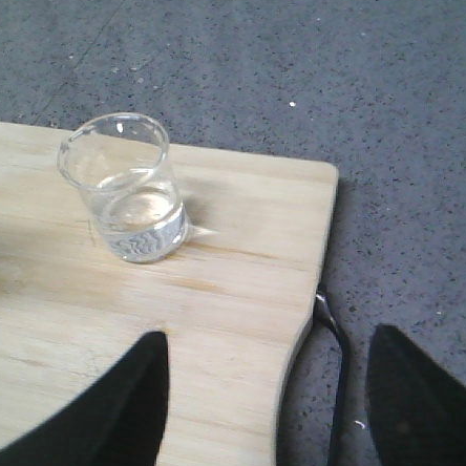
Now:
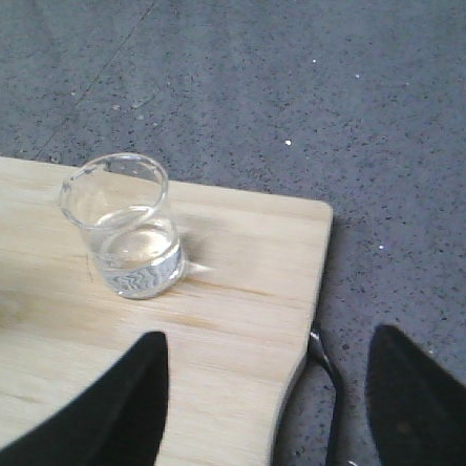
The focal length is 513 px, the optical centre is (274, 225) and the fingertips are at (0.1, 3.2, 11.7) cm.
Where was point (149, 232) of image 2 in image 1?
[151, 195]
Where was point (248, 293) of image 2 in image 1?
[253, 256]
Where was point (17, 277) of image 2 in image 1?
[19, 242]
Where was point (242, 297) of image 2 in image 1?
[247, 260]
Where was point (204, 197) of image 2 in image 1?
[206, 160]
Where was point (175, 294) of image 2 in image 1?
[179, 258]
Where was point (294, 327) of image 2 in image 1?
[300, 290]
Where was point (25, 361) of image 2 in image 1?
[30, 325]
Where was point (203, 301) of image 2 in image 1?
[207, 265]
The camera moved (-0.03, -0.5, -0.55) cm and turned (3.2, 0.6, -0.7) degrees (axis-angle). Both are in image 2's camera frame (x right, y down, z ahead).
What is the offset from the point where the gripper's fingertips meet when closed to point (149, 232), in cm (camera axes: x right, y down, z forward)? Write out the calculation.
Same point in image 1: (151, 195)
Lens distortion: small, but there's too little parallax to triangulate reliably
Depth by eye ~ 23.7 cm
Right of the camera = (x - centre x) * depth / focal length = (149 - 274) * 23.7 / 513 = -5.8 cm
Down from the camera = (y - centre y) * depth / focal length = (232 - 225) * 23.7 / 513 = 0.3 cm
From the fingertips = (right, down, depth) - fingertips = (-5.8, 0.3, 23.7) - (0.1, 3.2, 11.7) = (-5.9, -2.9, 12.0) cm
If I closed now, would that point be between the fingertips? no
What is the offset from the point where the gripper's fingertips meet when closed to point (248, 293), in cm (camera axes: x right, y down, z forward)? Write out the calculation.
Same point in image 1: (253, 256)
Lens distortion: small
Without the rotation = (253, 256) rotated by (-3.2, -0.6, 0.7) degrees = (247, 285)
Disparity in y = 285 - 293 = -8 px, too small to triangulate
Depth by eye ~ 26.7 cm
Right of the camera = (x - centre x) * depth / focal length = (248 - 274) * 26.7 / 513 = -1.4 cm
Down from the camera = (y - centre y) * depth / focal length = (293 - 225) * 26.7 / 513 = 3.5 cm
From the fingertips = (right, down, depth) - fingertips = (-1.4, 3.5, 26.7) - (0.1, 3.2, 11.7) = (-1.5, 0.3, 15.0) cm
If I closed now, would that point be between the fingertips? no
